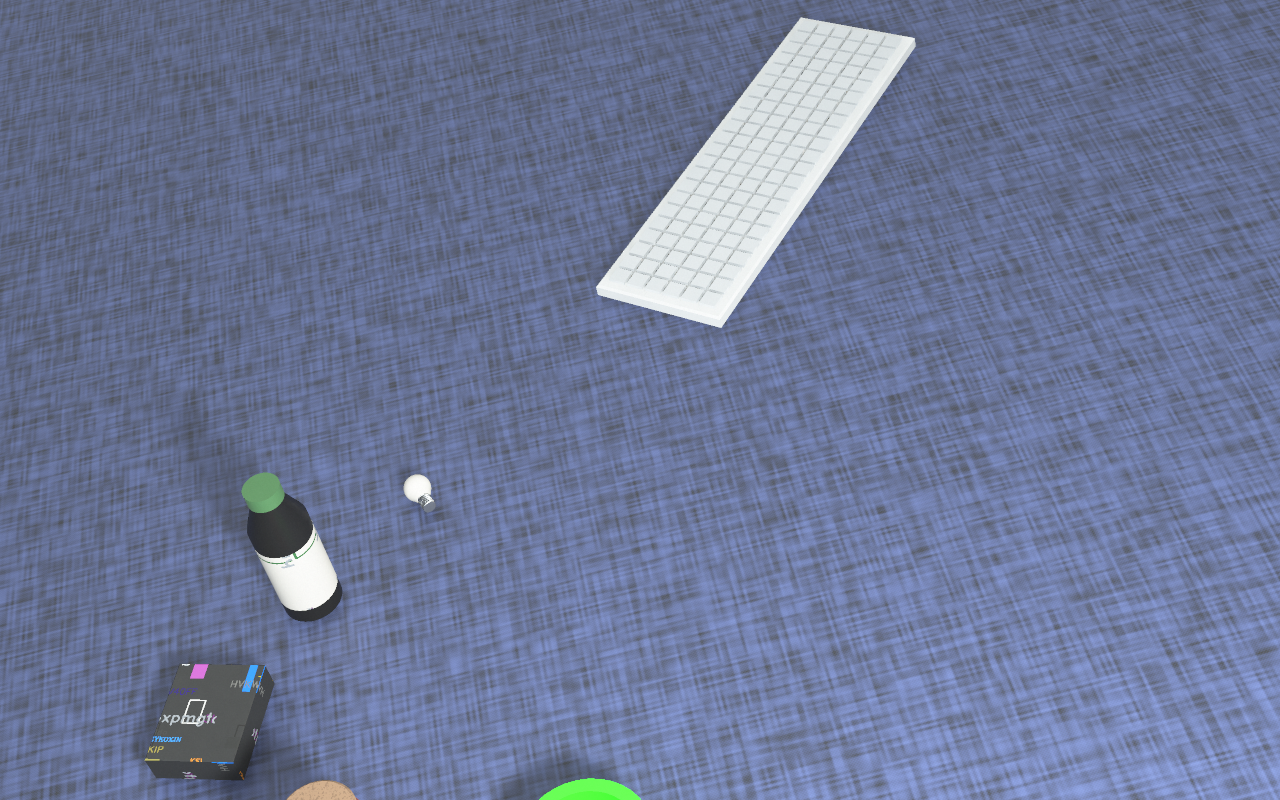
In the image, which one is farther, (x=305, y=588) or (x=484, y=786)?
(x=305, y=588)

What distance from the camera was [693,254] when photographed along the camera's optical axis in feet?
5.67

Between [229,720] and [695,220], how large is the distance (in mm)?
643

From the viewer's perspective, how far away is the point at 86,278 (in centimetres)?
187.8

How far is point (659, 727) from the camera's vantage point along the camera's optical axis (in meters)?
1.39

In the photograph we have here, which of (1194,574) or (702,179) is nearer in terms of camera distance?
(1194,574)

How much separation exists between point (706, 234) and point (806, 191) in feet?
0.35

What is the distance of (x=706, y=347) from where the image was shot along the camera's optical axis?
1.66 m

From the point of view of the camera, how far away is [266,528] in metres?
1.45

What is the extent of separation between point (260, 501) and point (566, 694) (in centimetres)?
27.7

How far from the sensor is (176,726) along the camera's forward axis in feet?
4.71

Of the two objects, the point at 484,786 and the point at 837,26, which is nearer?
the point at 484,786

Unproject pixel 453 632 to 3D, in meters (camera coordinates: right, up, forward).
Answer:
(-0.149, -0.185, 1.488)

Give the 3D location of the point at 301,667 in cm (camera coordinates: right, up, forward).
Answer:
(-27.0, -21.4, 148.9)

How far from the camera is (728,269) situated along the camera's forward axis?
1703 mm

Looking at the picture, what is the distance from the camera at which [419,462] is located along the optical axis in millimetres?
1624
